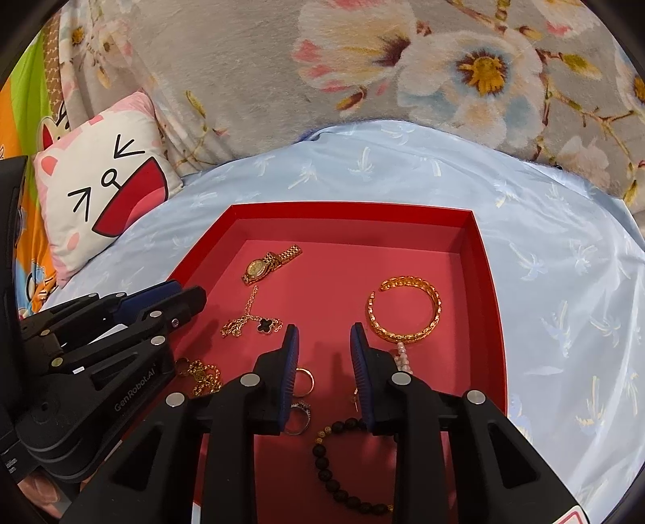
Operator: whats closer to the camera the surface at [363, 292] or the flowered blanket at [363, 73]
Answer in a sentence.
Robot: The surface at [363, 292] is closer.
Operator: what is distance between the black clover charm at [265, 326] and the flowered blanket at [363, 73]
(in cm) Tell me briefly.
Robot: ~33.7 cm
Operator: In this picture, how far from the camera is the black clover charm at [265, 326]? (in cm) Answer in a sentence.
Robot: The camera is 19.1 cm from the black clover charm at [265, 326].
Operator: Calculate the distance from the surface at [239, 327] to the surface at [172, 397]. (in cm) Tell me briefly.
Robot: Roughly 13.5 cm in a straight line.
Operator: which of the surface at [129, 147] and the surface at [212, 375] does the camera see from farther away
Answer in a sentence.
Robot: I think the surface at [129, 147].
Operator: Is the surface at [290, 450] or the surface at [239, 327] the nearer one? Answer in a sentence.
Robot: I'd say the surface at [290, 450].
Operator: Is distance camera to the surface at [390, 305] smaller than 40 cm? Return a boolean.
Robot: true
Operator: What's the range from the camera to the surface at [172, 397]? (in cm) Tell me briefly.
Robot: Depth: 6.3 cm.
